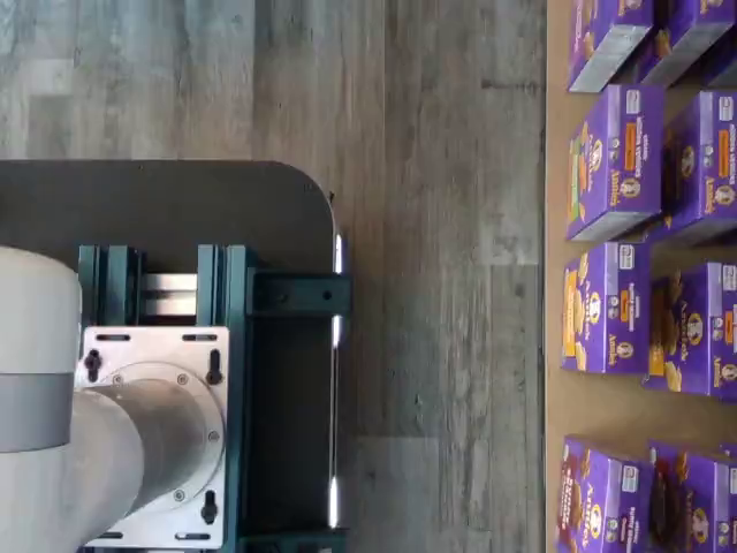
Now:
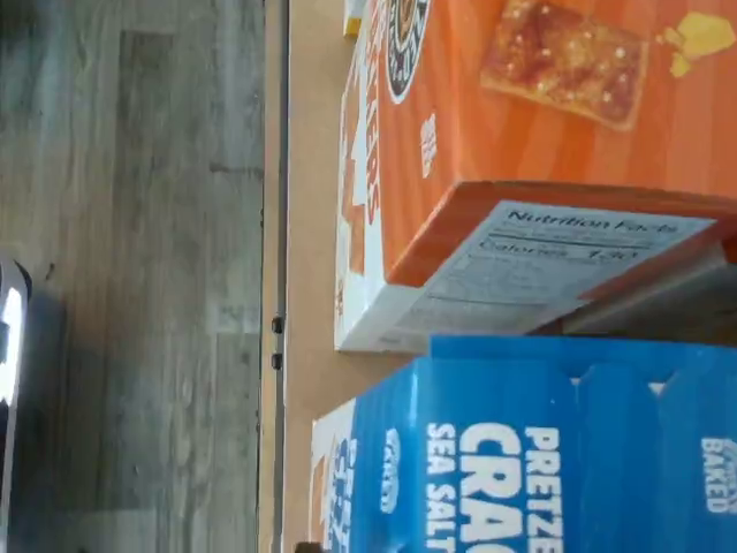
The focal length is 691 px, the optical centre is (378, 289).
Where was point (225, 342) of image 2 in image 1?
[499, 274]
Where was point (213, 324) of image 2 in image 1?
[487, 255]
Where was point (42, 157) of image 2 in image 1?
[315, 83]
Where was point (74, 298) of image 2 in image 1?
[353, 230]
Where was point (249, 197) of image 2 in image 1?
[523, 117]
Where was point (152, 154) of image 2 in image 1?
[422, 74]
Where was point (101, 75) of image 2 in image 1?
out of view
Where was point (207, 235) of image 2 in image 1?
[480, 161]
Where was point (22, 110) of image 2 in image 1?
[293, 32]
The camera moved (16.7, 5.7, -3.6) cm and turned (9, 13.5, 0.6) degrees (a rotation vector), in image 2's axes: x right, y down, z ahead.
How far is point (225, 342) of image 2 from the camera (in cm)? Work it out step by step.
In image 1: (499, 274)
Lens distortion: small
Corrected for the turn = (499, 274) rotated by (-9, -13.5, -0.6) degrees = (335, 383)
Disparity in x = 335 - 225 = 110 px
Pixels from centre = 335 - 378 = -43 px
Depth = (focal length · move right - pixels from centre · move ahead) / disparity = (691 · 16.7 - (-43) · (-3.6)) / 110 = (11539.7 - 154.8) / 110 = 11384.9 / 110 = 103.5 cm
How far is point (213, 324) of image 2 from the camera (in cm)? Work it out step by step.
In image 1: (487, 255)
Lens distortion: small
Corrected for the turn = (487, 255) rotated by (-9, -13.5, -0.6) degrees = (323, 364)
Disparity in x = 323 - 213 = 110 px
Pixels from centre = 323 - 378 = -55 px
Depth = (focal length · move right - pixels from centre · move ahead) / disparity = (691 · 16.7 - (-55) · (-3.6)) / 110 = (11539.7 - 198) / 110 = 11341.7 / 110 = 103.1 cm
